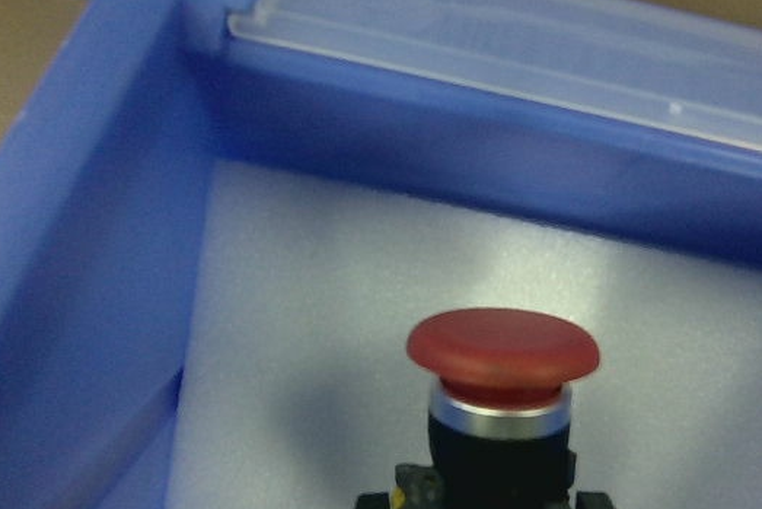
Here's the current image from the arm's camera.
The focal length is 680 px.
1. At what distance from the camera does the red button appear?
a. 12.8 cm
b. 7.7 cm
c. 4.6 cm
a
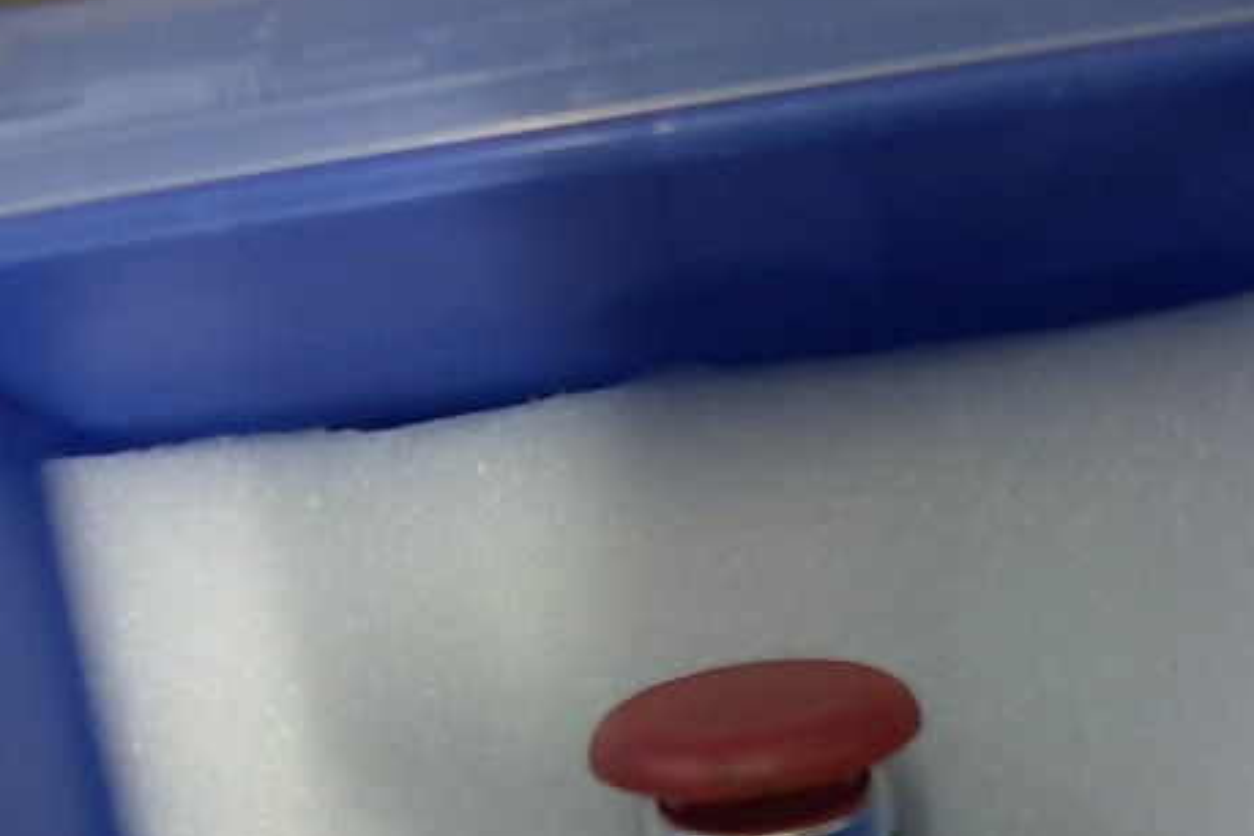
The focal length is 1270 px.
2. At what distance from the camera does the red button appear?
a. 61.3 cm
b. 28.9 cm
c. 13.7 cm
d. 6.4 cm
c
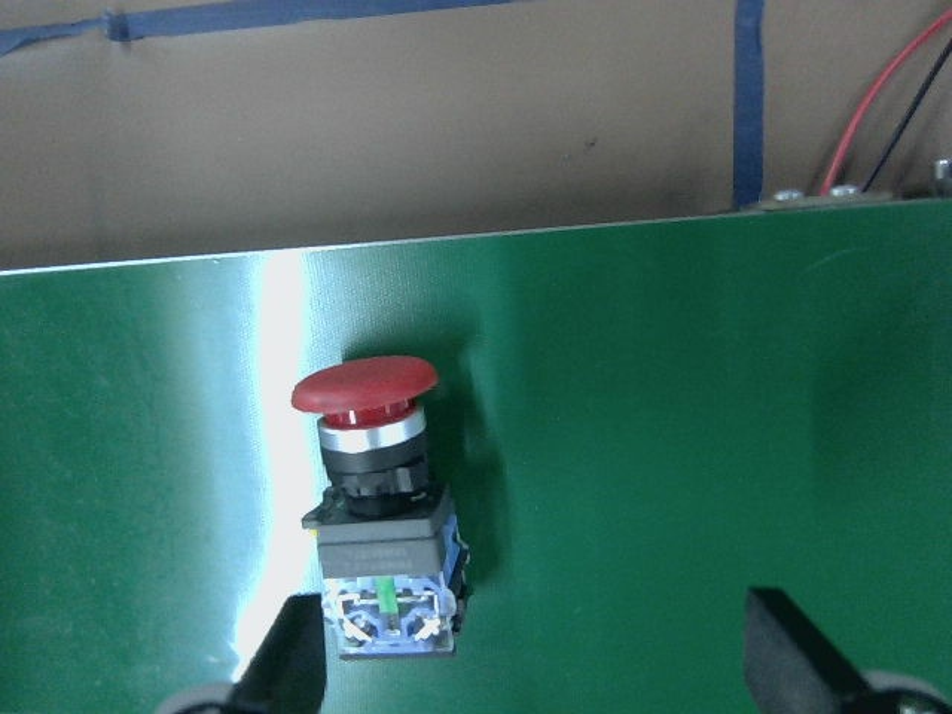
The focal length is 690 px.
3. At what distance from the camera does the red button appear?
a. 8.2 cm
b. 3.8 cm
c. 17.7 cm
c
